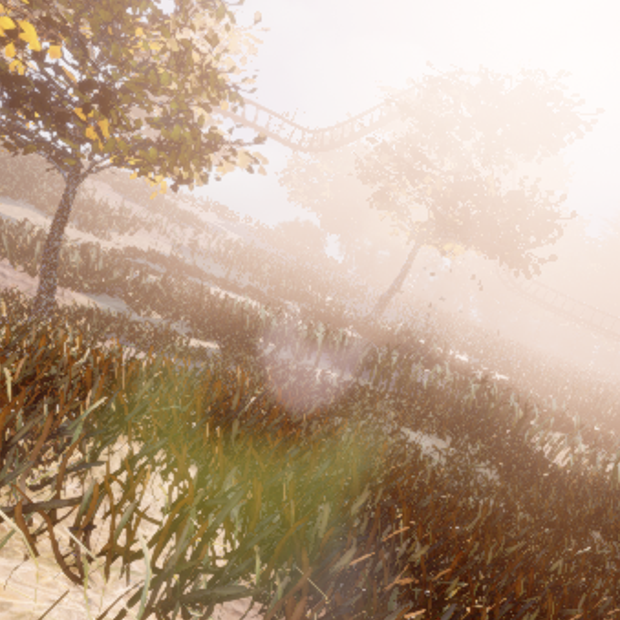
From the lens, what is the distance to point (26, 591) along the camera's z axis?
6.64 feet

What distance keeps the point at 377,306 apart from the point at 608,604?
87.9ft

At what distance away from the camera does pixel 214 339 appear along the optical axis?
13.3 metres

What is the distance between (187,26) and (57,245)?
4803mm

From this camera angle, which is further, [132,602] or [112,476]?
[112,476]

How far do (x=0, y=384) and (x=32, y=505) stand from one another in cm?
154

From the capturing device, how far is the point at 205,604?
2.21 meters

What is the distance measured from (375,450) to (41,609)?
543 centimetres

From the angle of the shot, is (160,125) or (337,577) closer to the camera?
(337,577)

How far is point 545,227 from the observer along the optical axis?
92.3 feet

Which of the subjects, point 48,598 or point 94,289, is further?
point 94,289

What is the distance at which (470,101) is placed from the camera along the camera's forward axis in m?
28.6

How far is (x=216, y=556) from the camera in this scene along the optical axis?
107 inches

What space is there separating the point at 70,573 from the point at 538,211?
3127 cm

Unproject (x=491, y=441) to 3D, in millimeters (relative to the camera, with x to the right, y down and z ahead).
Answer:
(3501, 2485, 11006)

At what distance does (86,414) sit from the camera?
123 inches

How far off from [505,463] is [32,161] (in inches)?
1482

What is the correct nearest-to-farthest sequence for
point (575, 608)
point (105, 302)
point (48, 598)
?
point (48, 598) → point (575, 608) → point (105, 302)

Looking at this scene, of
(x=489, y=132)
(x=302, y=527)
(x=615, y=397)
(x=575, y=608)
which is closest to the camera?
(x=302, y=527)

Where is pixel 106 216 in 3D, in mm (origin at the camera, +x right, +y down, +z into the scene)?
(-11137, -5324, 33684)

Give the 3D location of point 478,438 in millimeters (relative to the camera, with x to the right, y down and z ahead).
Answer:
(3247, 2407, 10988)

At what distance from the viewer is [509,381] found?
2919 cm

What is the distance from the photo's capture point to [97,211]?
33.5m
